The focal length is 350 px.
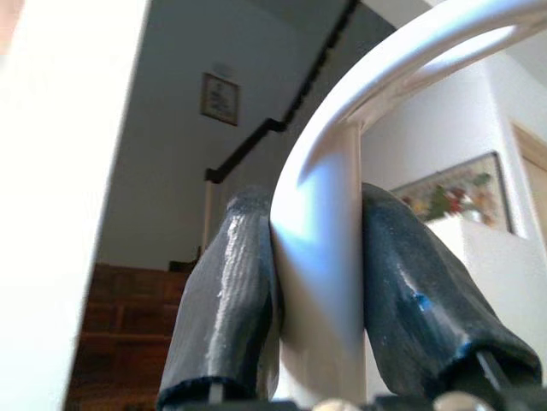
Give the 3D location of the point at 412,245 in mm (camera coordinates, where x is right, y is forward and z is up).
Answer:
(25, 62, -9)

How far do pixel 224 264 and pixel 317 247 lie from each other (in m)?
0.020

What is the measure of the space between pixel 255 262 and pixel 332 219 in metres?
0.018

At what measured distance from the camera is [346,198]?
0.069 meters

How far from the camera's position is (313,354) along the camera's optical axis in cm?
7.3

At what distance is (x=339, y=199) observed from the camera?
0.068m

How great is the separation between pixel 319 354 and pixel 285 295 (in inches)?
0.58

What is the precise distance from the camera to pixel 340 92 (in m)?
0.062

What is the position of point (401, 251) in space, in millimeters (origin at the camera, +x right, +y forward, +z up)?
(23, 62, -10)

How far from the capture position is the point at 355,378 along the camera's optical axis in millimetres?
76

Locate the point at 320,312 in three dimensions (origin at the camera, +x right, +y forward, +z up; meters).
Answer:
(0.010, 0.071, -0.024)

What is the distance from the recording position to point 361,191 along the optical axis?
0.241 feet

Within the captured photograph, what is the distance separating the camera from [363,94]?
2.39 inches

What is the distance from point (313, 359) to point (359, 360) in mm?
11

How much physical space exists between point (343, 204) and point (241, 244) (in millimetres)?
22

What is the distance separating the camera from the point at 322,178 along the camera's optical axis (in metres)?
0.067

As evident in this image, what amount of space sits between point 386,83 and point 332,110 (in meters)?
0.010

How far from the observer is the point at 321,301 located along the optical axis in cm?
7.1
